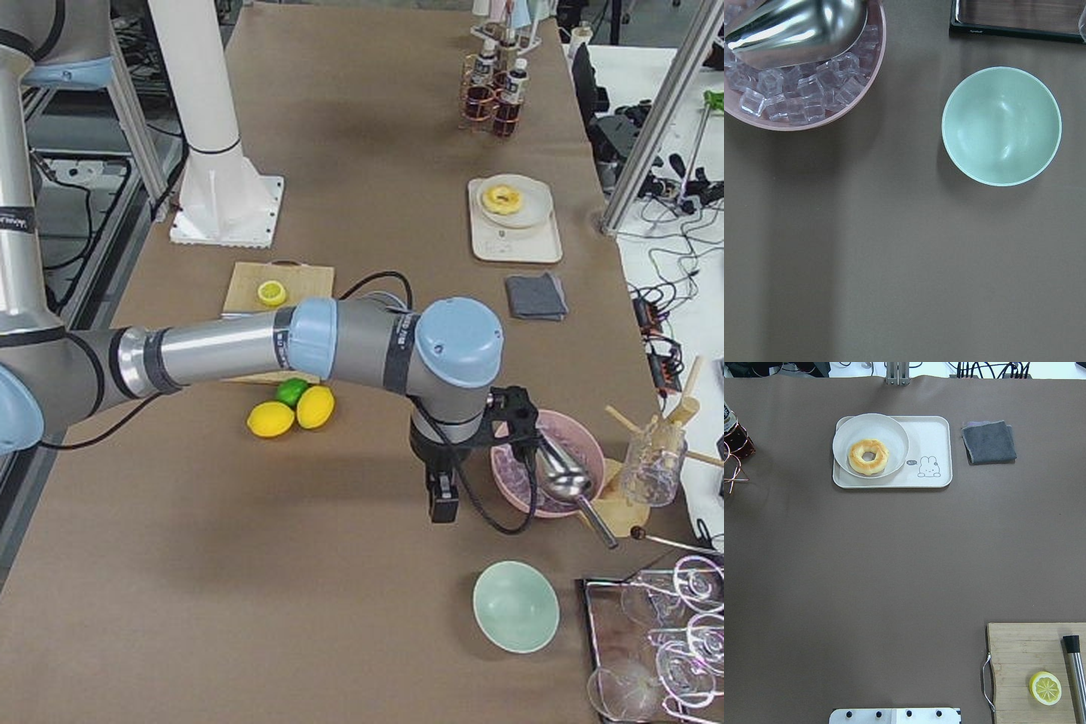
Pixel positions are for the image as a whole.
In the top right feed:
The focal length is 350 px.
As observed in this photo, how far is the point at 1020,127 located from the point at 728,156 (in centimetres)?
36.8

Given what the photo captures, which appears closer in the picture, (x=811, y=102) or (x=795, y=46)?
(x=795, y=46)

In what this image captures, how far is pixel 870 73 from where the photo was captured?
367 millimetres

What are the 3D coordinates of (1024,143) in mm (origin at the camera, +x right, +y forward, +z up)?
(148, 436, 46)

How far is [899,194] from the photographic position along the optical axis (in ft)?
1.457

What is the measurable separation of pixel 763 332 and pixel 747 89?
295 millimetres

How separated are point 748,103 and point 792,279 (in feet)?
0.716

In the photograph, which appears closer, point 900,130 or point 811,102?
point 811,102

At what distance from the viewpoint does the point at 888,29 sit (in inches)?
17.71

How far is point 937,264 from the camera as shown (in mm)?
444

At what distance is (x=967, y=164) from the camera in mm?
421

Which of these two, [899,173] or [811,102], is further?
[899,173]

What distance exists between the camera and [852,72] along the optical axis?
1.247ft

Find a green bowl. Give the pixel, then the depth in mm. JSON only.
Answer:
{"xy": [1000, 127], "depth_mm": 444}

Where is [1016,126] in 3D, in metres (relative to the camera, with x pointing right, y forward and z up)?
(0.140, 0.442, 0.069)

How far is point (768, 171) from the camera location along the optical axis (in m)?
0.436

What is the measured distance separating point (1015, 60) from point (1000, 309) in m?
0.321

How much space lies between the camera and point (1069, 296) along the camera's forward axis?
45.1cm
